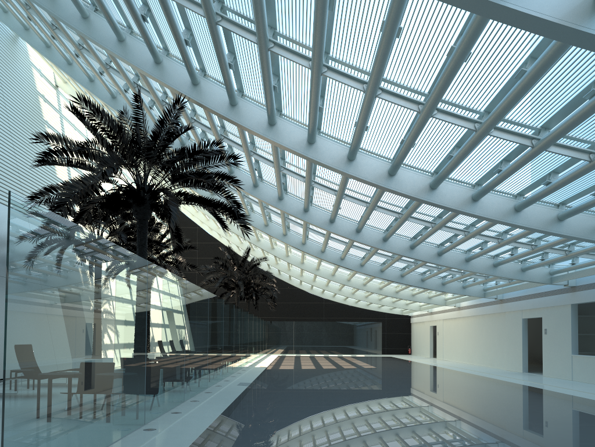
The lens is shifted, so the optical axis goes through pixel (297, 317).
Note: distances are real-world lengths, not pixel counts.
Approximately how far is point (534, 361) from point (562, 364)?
12.1 meters

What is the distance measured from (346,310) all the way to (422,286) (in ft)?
61.8

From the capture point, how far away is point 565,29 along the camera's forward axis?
5002 millimetres

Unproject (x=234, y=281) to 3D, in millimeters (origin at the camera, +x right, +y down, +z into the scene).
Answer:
(-3809, -2168, 30610)

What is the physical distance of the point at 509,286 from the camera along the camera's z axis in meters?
22.4

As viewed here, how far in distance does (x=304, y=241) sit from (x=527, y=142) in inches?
581

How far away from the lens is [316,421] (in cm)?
891

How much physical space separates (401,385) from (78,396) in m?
11.7

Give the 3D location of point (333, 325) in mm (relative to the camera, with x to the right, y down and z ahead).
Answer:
(2865, 571, 40614)

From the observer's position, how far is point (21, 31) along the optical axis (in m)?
17.4

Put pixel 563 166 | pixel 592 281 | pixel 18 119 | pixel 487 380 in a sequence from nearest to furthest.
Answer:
pixel 563 166 < pixel 592 281 < pixel 487 380 < pixel 18 119

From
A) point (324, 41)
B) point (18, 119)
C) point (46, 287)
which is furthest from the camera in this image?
point (18, 119)

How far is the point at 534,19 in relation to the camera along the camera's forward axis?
16.4ft

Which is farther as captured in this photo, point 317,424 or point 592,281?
point 592,281

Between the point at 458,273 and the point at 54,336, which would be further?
the point at 458,273

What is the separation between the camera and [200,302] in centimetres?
1274

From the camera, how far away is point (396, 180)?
11121mm

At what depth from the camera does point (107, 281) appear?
6.47 meters

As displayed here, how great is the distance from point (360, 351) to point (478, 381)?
2331 cm

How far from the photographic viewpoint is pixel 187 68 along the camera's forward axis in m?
10.5

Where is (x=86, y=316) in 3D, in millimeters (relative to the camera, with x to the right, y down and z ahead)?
(-2432, -12, 5833)

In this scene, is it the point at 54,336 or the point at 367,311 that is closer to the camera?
the point at 54,336

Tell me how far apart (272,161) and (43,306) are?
10500 millimetres
